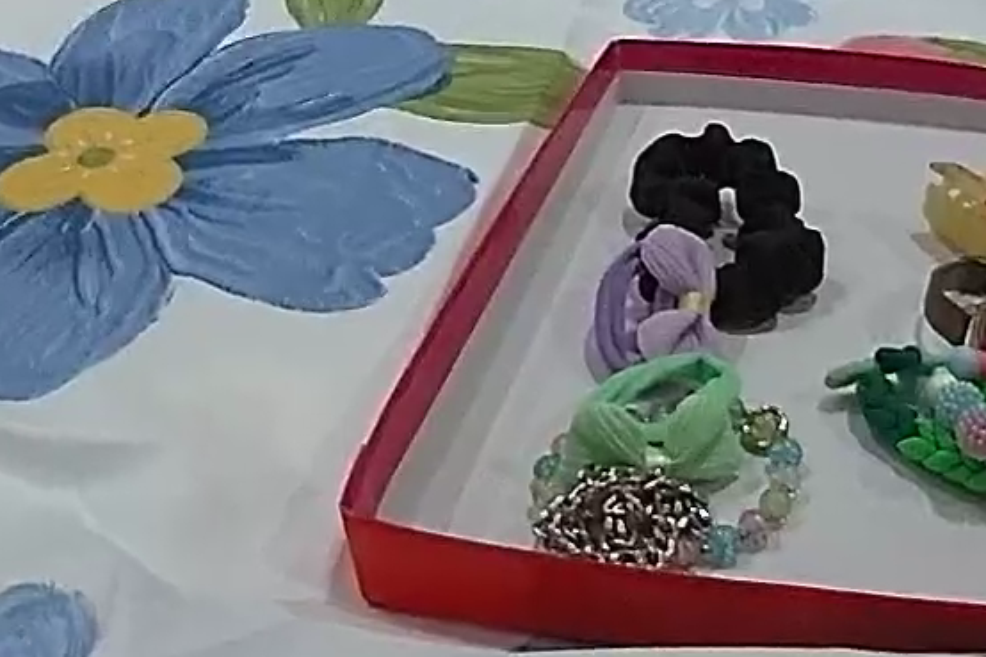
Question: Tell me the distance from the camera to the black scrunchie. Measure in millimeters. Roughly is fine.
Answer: 367

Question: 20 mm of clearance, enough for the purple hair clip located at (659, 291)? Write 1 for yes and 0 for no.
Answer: 0

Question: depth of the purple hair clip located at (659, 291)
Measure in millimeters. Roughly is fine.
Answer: 310

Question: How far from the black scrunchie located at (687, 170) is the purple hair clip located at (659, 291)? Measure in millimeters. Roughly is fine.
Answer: 75

